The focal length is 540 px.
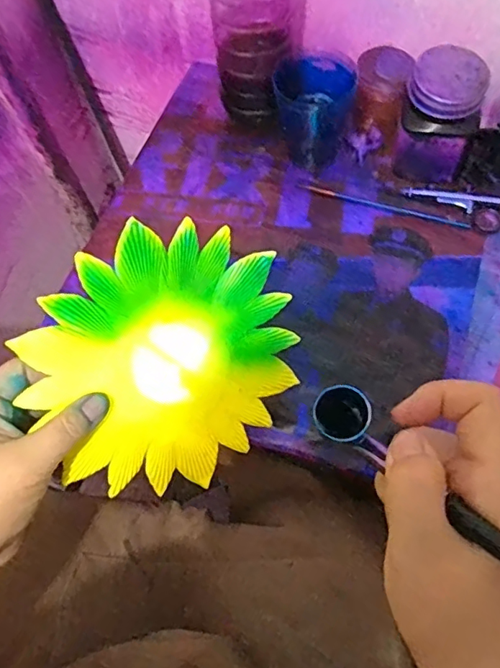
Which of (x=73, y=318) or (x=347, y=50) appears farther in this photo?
(x=347, y=50)

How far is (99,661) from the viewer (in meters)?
0.343

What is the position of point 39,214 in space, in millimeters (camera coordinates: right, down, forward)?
(-268, -152, 687)

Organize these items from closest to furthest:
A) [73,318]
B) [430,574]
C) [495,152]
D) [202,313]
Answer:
[430,574] < [73,318] < [202,313] < [495,152]

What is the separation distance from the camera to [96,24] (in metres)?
0.613

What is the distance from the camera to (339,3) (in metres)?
0.493

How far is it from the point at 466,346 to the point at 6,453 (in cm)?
34.2

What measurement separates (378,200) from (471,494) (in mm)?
357

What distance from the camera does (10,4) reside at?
1.859 feet

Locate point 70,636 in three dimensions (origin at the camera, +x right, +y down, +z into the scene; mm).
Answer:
(-138, 232, 413)

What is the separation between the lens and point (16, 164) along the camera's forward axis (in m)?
0.632

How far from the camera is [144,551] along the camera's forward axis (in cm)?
51.1

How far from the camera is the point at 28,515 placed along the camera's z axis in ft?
0.943

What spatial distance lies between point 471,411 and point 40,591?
1.214 ft

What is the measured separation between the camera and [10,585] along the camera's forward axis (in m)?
0.413

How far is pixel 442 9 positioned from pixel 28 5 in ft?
1.421

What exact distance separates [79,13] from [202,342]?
48.0 centimetres

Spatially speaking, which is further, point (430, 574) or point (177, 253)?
point (177, 253)

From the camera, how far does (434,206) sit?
0.495 m

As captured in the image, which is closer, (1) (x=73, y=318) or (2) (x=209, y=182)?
(1) (x=73, y=318)

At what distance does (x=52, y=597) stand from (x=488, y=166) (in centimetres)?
53.0

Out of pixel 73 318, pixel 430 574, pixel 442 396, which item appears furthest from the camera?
pixel 73 318

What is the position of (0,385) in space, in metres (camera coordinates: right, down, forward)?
(-0.139, 0.029, 0.301)
